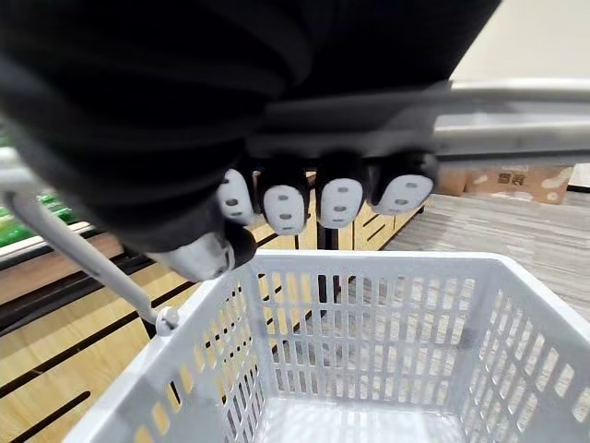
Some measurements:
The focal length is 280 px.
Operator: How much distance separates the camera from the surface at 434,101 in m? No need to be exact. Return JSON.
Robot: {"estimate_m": 0.07}
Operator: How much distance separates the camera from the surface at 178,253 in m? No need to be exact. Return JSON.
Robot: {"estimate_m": 0.08}
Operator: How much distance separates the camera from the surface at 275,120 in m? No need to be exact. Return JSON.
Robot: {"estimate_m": 0.07}
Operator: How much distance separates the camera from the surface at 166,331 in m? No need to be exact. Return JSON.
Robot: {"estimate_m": 0.18}
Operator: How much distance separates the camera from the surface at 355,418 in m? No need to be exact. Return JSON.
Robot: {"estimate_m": 0.32}
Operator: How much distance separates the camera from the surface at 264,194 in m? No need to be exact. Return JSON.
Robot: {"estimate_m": 0.08}
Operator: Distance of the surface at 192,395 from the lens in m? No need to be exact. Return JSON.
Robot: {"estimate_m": 0.20}
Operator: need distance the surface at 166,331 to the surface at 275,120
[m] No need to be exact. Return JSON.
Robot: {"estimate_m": 0.17}
